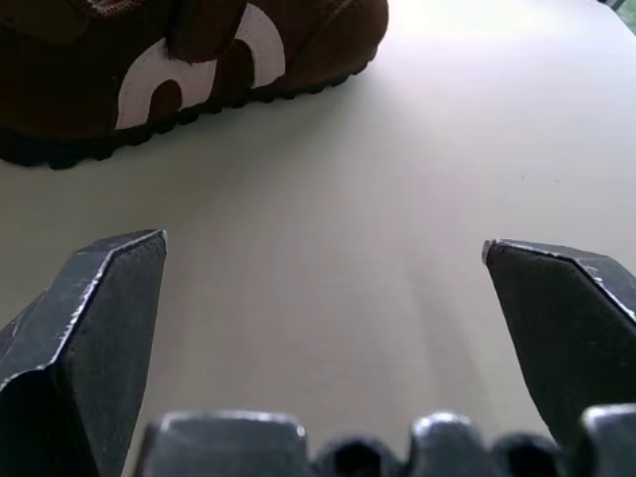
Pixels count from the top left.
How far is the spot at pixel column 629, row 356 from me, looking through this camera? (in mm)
67mm

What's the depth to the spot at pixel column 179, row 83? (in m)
0.143m

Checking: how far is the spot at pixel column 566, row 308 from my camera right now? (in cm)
7.8cm

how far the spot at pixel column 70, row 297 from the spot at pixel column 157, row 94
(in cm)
8.8cm

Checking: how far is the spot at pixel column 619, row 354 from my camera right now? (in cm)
6.8cm

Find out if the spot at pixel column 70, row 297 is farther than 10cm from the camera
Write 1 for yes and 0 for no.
0

